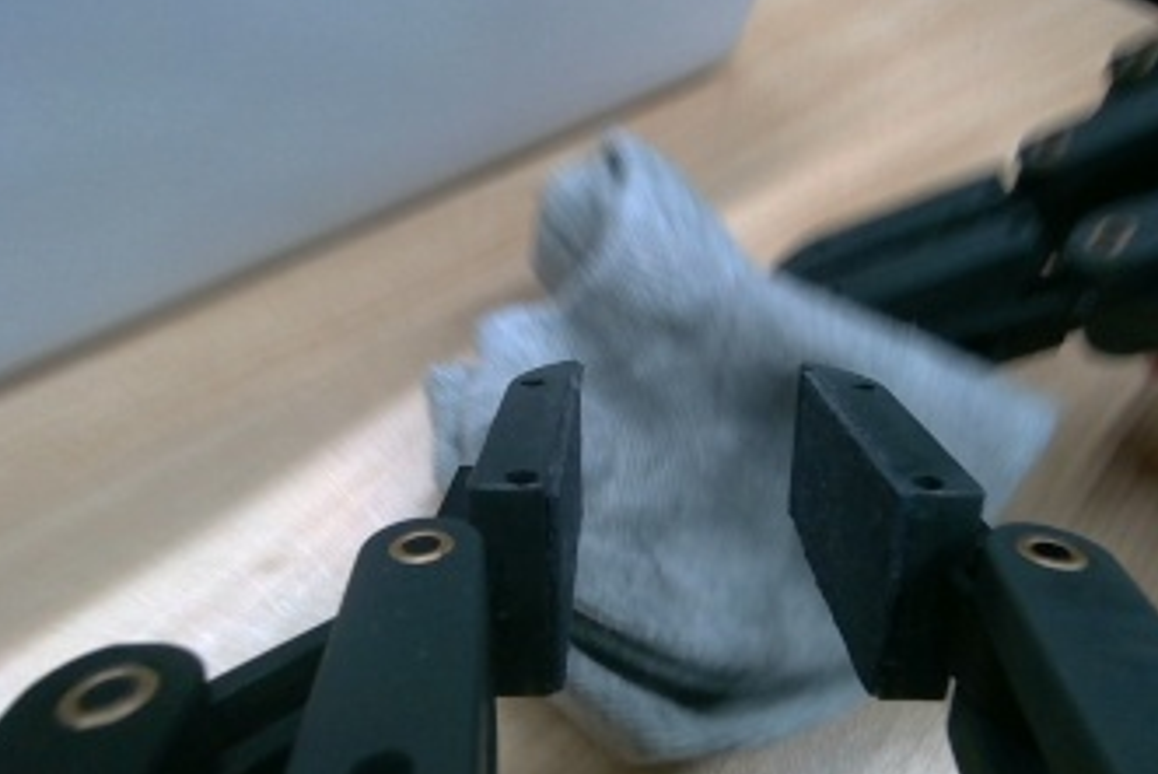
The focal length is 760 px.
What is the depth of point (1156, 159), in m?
0.109
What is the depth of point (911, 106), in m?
0.255
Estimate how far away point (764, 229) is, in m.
0.197
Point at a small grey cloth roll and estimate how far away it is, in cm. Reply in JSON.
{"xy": [711, 670], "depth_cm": 9.6}
